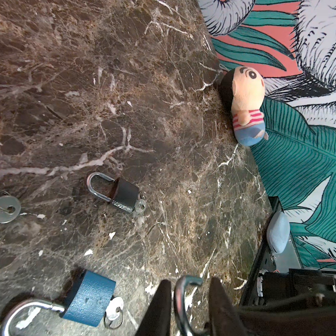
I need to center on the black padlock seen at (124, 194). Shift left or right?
left
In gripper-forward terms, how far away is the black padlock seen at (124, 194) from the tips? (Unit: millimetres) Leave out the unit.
136
